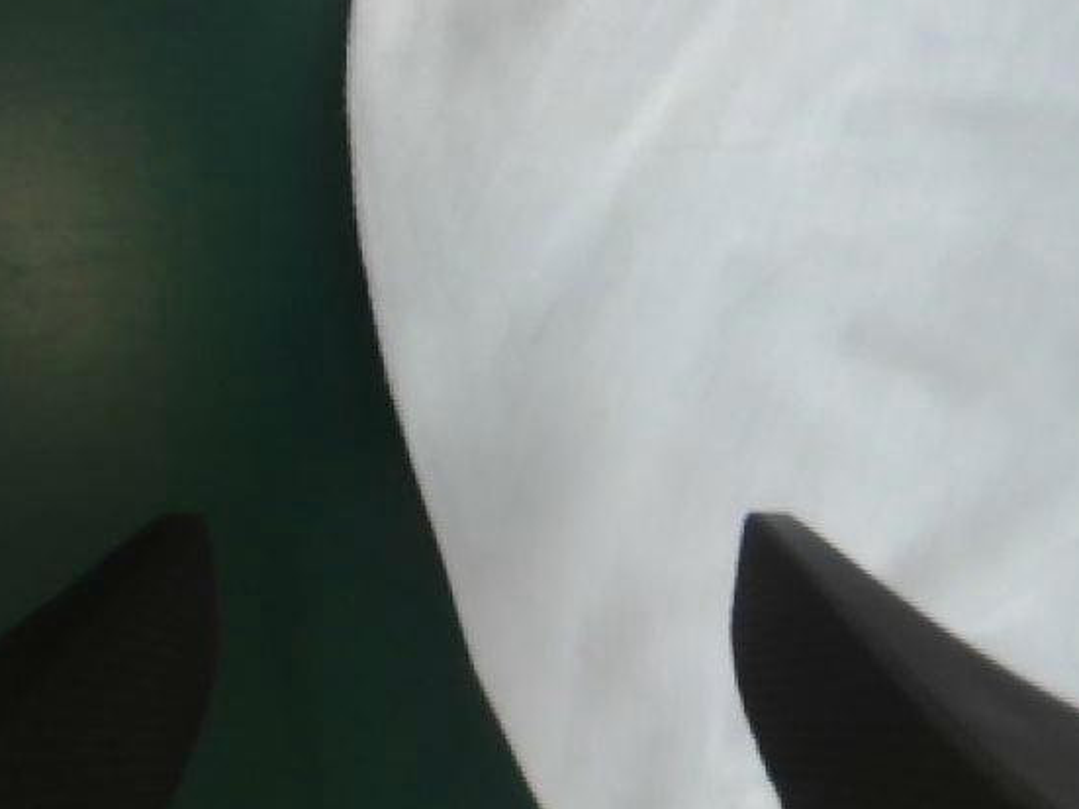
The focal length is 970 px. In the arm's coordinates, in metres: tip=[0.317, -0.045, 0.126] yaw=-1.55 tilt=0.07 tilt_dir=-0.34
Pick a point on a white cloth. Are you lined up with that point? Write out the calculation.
White cloth: at (735, 185)
Spot straight below the gripper: (471, 423)
Error right in the image ≈ 0.044 m
Error up in the image ≈ 0.041 m
Image right, in the arm's axes = (cos(yaw), sin(yaw)) = (cos(-1.55), sin(-1.55)) = (0.021, -1.000)
Image up, in the arm's axes = (-sin(yaw), cos(yaw)) = (1.000, 0.021)
Move = error right * image right + error up * image up = 0.044 * (0.021, -1.000) + 0.041 * (1.000, 0.021) = (0.042, -0.043) m
Target = tip + move = (0.317, -0.045) + (0.042, -0.043) = (0.359, -0.088) m
Length of the move = sqrt(0.042^2 + (-0.043)^2) = 0.060 m
Lined up (within 0.02 m)? 0.060 >= 0.02, so no
